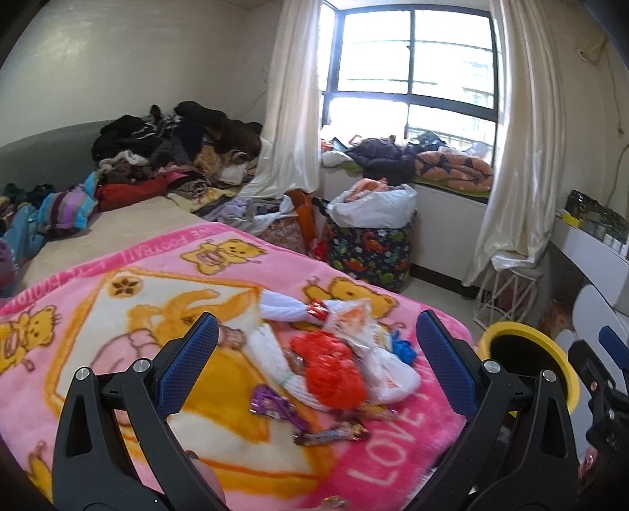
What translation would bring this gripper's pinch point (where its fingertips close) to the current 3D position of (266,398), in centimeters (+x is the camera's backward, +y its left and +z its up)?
(-10.8, 5.5, -13.8)

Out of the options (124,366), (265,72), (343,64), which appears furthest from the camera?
(343,64)

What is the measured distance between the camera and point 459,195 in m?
1.31

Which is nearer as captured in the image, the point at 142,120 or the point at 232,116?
the point at 142,120

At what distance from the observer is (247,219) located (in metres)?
1.38

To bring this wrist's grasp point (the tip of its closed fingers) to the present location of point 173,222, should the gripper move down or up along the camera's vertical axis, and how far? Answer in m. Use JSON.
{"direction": "up", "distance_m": 0.148}

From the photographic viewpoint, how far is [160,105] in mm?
1587

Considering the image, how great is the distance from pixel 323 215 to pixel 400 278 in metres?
0.79

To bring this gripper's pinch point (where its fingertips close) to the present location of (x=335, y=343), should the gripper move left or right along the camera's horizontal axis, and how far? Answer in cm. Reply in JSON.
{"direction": "right", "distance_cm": 2.6}

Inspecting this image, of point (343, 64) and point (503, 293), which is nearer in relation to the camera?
point (503, 293)

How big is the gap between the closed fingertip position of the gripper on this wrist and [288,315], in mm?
256

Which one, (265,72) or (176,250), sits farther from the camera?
(265,72)

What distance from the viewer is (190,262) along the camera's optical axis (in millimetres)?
567

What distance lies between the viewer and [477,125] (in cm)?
159.9

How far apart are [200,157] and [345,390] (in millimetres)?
1671

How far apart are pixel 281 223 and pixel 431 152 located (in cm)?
109.8

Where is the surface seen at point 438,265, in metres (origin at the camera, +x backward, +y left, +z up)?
(-1.512, -0.856, -0.105)

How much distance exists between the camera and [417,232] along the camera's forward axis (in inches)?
61.09

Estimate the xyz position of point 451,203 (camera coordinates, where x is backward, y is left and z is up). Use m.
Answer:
(-1.348, -0.876, 0.297)

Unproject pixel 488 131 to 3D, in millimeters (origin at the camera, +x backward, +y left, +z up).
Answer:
(-1550, -1558, 1062)

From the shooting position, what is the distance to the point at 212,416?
21.4 centimetres

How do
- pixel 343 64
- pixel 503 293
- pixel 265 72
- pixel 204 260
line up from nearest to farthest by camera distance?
pixel 204 260, pixel 503 293, pixel 265 72, pixel 343 64

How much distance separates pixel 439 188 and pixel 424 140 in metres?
0.44

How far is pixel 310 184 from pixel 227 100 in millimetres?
1520

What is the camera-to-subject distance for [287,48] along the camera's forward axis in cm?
142.2

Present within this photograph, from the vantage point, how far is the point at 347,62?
2.11 meters

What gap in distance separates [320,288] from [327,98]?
2.55 metres
